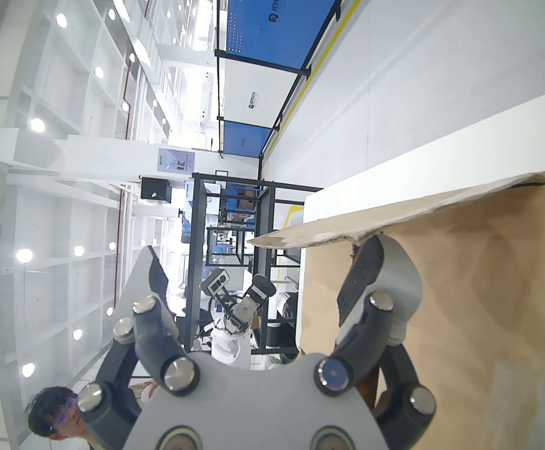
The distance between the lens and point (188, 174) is 3.7 meters.
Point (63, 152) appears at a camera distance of 3.1 meters.
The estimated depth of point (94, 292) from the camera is 4.0 meters.
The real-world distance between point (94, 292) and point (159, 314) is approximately 5.4 meters.
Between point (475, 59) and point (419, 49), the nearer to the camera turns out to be point (475, 59).
